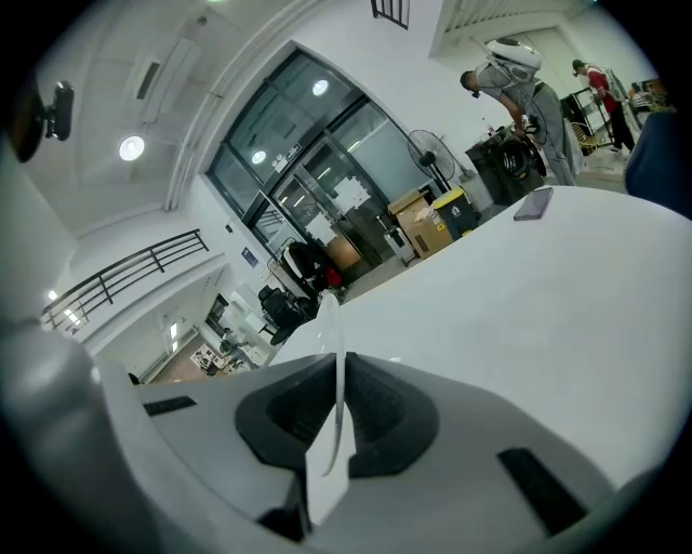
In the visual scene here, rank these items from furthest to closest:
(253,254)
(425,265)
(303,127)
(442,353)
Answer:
1. (253,254)
2. (303,127)
3. (425,265)
4. (442,353)

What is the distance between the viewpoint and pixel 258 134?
2.542 metres

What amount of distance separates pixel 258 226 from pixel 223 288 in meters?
2.314

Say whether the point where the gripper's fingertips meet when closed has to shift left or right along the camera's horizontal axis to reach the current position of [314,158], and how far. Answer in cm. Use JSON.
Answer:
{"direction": "left", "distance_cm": 54.0}

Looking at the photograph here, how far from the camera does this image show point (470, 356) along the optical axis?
0.174 metres

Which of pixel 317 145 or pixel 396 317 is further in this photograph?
pixel 317 145

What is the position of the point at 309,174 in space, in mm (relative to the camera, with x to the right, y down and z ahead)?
(-636, -1792, 2658)

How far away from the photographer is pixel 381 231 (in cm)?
283.4

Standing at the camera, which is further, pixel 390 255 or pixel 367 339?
pixel 390 255

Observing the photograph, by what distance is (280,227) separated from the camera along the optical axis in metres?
3.273

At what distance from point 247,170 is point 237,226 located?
1243 mm

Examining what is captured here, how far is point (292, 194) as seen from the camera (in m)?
2.895

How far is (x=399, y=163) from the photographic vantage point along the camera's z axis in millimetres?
2294

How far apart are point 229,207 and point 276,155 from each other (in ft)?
5.401

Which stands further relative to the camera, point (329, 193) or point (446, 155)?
point (329, 193)

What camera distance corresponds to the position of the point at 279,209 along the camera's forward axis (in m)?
3.034

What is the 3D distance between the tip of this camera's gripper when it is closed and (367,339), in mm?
293

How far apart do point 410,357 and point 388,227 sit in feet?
8.954

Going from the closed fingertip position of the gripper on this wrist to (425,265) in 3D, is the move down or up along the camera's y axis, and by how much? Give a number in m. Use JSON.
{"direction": "up", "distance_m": 0.077}

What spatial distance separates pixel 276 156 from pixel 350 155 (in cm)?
153.8

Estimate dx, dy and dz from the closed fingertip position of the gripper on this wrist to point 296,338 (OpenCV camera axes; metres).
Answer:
(-0.216, 0.245, 0.606)

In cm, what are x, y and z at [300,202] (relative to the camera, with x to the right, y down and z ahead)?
(-86.3, -136.4, 293.9)

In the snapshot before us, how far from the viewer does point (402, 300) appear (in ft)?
1.317

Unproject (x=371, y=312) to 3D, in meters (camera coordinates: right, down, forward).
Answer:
(0.077, 0.111, 0.464)

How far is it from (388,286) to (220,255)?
446.7 centimetres

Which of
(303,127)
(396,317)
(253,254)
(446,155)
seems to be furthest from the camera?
(253,254)

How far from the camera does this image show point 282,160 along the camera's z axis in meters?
2.569
